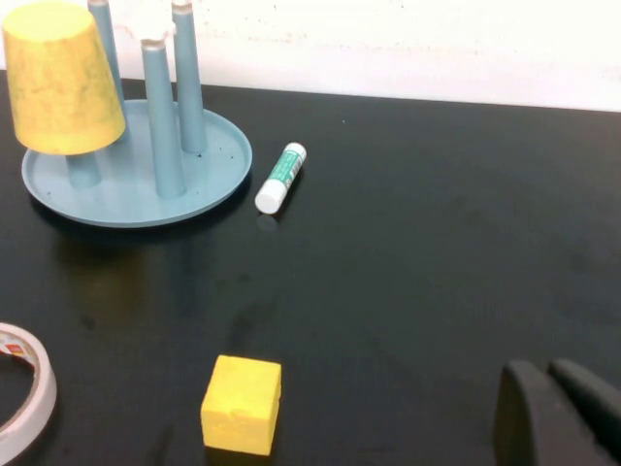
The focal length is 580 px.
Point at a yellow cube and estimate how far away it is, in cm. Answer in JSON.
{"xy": [243, 397], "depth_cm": 30.0}
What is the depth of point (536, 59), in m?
0.662
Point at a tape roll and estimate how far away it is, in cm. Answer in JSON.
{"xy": [31, 417], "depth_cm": 30.5}
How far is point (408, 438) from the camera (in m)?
0.329
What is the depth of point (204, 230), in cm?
45.9
